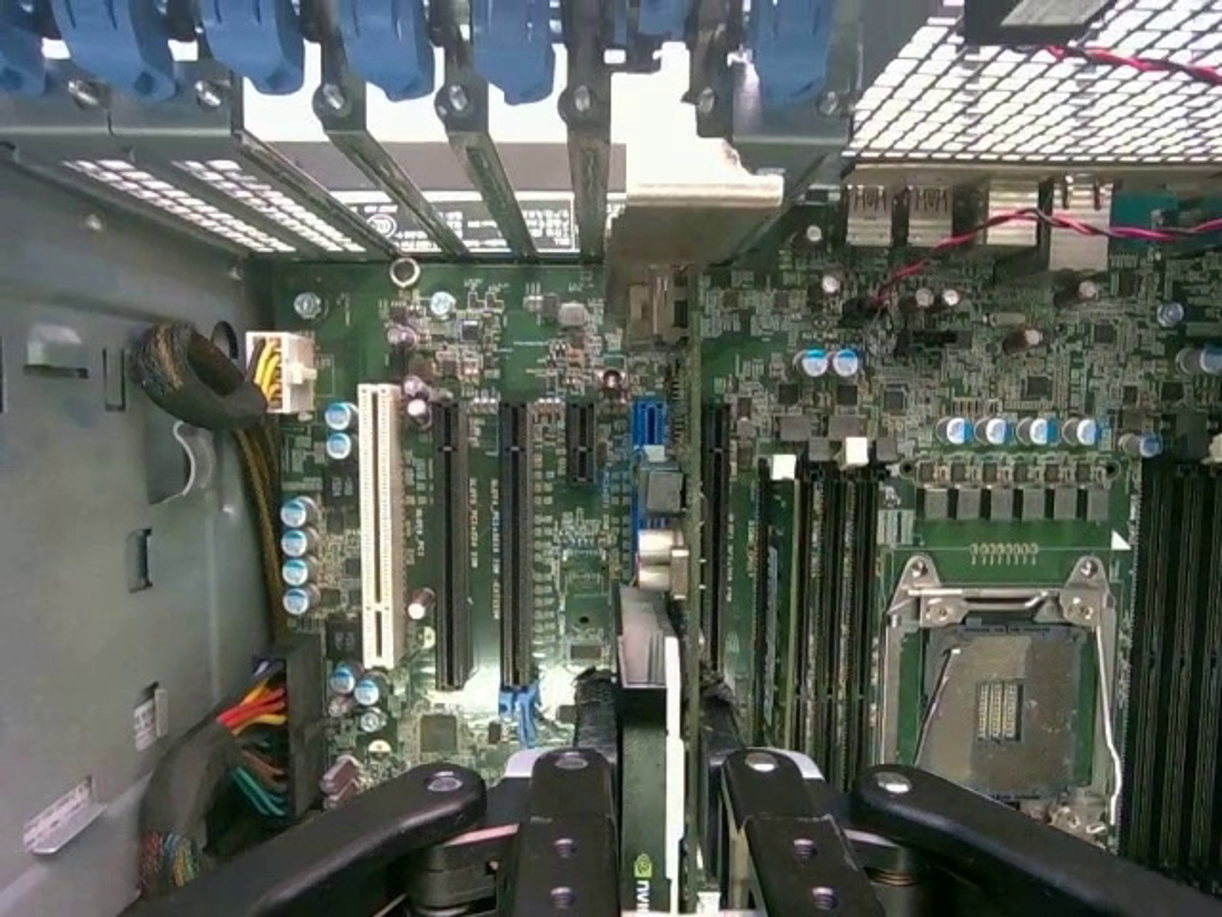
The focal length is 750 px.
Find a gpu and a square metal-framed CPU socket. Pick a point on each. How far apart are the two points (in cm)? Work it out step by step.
Gpu: pixel (650, 765), depth ≈ 13.0 cm
Square metal-framed CPU socket: pixel (1003, 700), depth ≈ 24.3 cm
Gap across the image ≈ 12.4 cm
Depth gap = 24.3 − 13.0 = 11.3 cm
Distance = √(gap across the image² + depth gap²) = √(12.4² + 11.3²) = 16.8 cm
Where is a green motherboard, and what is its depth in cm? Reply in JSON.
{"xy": [552, 574], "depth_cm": 23.9}
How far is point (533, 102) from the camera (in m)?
0.121
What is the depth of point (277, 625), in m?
0.235
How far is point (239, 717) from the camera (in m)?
0.198
